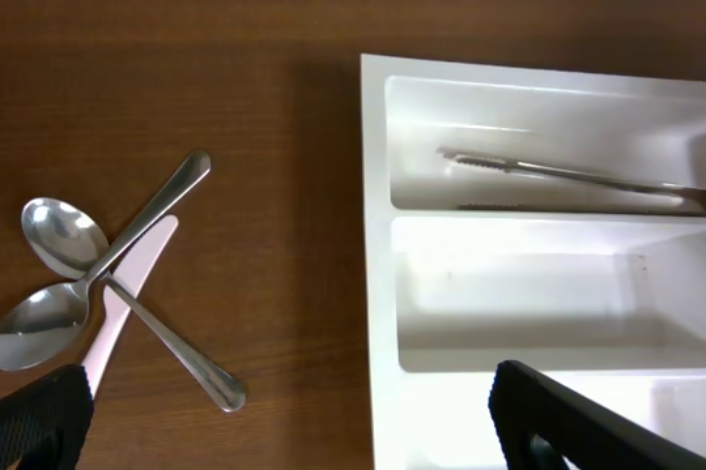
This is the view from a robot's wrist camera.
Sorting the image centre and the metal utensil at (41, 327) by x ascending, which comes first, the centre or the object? the object
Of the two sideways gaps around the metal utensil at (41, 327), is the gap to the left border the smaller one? yes
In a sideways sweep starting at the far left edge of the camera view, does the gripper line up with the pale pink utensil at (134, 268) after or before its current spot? before
